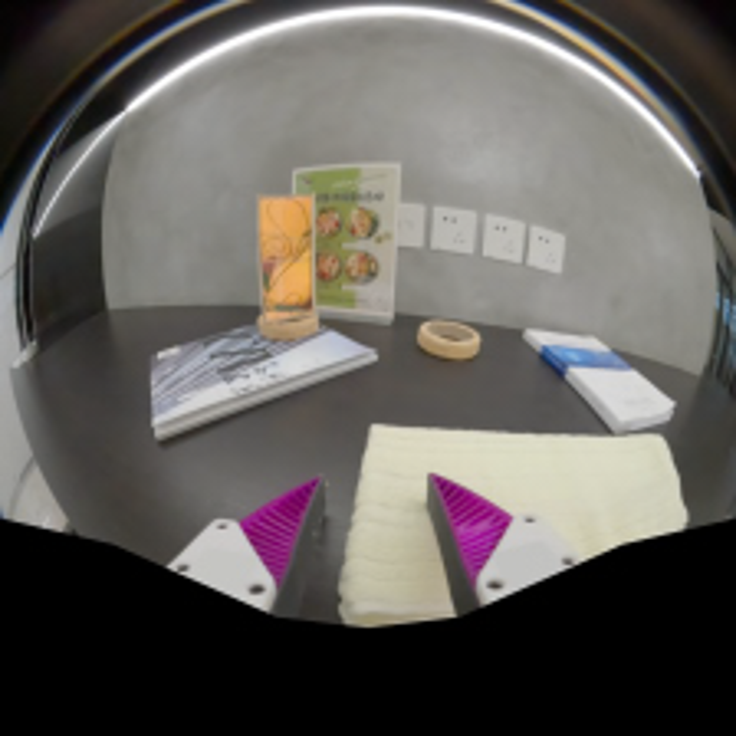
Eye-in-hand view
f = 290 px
Does point (290, 353) fall at a range of less than 12 in from the camera? True or false?
false
Does point (182, 432) fall at a range of less than 20 in from the camera? True or false?
true
Does point (510, 524) fall at a range of less than 8 in from the camera? True or false?
true
Does point (471, 547) fall at a range of less than 5 in from the camera? True or false?
true
